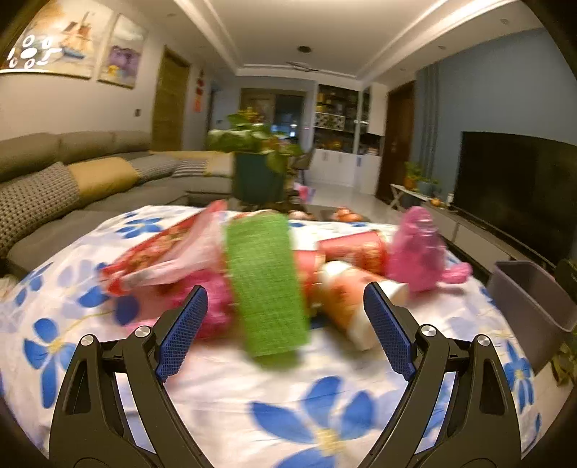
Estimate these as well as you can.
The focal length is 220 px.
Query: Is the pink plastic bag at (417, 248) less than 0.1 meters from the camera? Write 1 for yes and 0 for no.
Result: 0
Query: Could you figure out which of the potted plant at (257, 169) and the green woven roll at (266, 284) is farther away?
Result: the potted plant
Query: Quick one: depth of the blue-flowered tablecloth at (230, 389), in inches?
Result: 4.9 inches
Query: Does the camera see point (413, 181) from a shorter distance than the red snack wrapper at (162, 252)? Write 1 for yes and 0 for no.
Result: 0
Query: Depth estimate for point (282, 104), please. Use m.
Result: 4.408 meters
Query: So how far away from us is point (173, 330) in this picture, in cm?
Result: 7.4 centimeters
